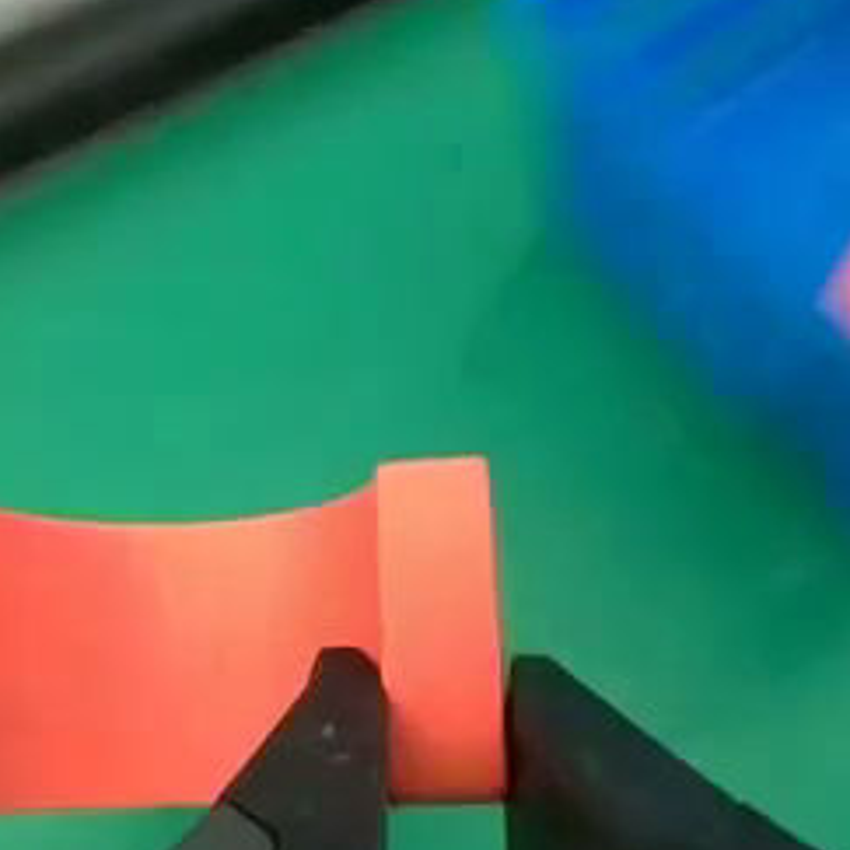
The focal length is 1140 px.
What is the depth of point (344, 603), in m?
0.12
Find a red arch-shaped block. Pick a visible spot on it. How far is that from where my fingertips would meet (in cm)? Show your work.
Where the fingertips would meet: pixel (436, 731), depth ≈ 11.0 cm
Red arch-shaped block: pixel (148, 648), depth ≈ 12.2 cm
Ahead = object depth - fingertip depth = 12.2 - 11.0 = 1.2 cm
Right of the fingertips ≈ -3.0 cm
Down from the fingertips ≈ -0.7 cm
Straight-line distance = √(ahead² + right² + down²) = √(1.2² + (-3.0)² + (-0.7)²) = 3.3 cm
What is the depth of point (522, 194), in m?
0.21
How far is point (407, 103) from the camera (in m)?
0.22
